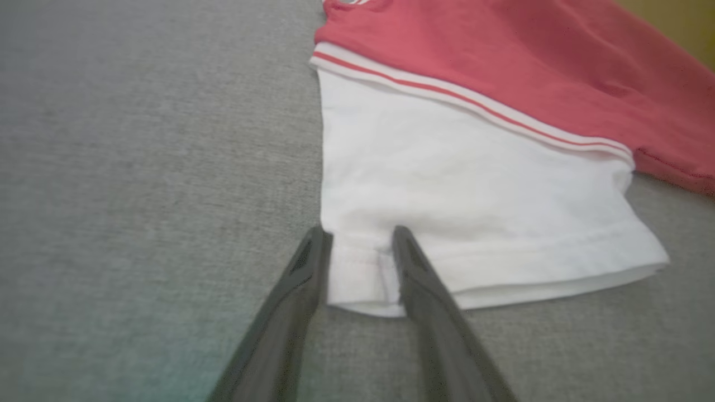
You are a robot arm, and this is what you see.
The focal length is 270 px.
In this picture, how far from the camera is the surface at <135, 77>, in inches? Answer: 4.5 inches
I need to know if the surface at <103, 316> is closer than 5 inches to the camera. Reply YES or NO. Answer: YES
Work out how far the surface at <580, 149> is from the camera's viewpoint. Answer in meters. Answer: 0.134 meters
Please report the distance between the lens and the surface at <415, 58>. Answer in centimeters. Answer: 15.2 centimeters
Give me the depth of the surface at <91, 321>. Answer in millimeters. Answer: 70 millimeters
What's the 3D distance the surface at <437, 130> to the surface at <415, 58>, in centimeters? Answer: 5.3 centimeters
